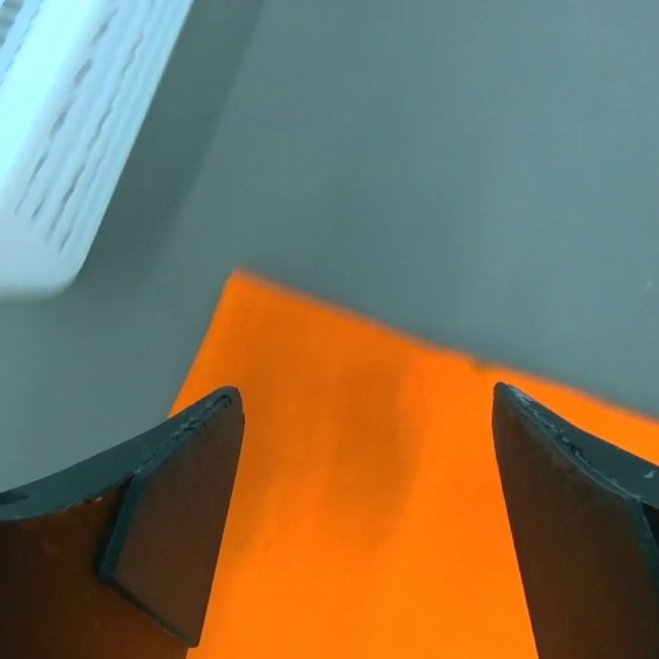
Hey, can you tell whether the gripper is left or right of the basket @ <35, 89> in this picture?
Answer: Right
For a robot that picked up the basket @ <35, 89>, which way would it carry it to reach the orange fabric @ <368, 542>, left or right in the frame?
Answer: Right
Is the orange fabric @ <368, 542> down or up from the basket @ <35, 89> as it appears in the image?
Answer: Down
